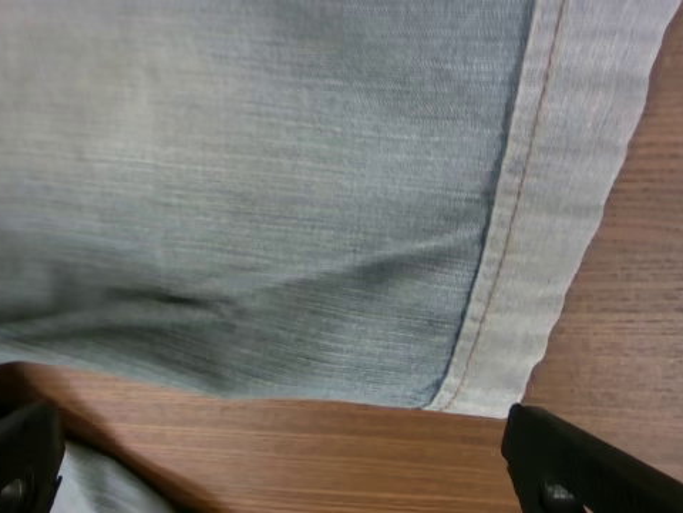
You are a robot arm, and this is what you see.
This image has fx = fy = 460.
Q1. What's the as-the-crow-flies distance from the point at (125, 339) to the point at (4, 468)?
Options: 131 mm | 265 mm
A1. 131 mm

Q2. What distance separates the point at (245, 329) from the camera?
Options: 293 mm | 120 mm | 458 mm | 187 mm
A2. 187 mm

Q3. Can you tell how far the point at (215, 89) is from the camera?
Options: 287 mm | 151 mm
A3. 151 mm

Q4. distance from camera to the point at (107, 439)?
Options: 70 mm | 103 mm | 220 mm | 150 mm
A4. 220 mm

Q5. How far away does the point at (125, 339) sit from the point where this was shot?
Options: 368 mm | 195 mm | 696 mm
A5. 195 mm

